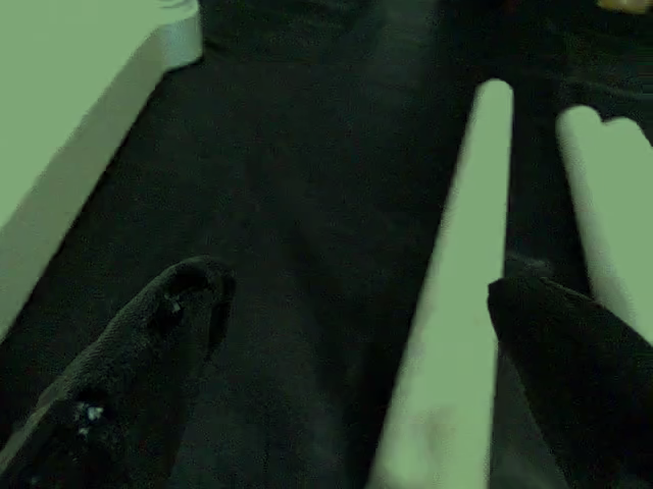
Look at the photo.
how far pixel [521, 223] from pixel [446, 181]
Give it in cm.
around 5.7 centimeters
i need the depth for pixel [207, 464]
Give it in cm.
around 15.9 centimeters
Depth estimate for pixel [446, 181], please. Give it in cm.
around 28.0 centimeters
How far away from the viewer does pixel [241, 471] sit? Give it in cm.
around 15.8 centimeters
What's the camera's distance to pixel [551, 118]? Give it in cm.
around 36.0 centimeters
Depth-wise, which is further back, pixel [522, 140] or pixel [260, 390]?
pixel [522, 140]
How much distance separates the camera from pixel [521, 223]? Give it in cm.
around 26.6 centimeters
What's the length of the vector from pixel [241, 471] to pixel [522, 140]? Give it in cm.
around 31.6 centimeters
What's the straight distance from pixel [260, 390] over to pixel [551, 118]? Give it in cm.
around 34.6 centimeters
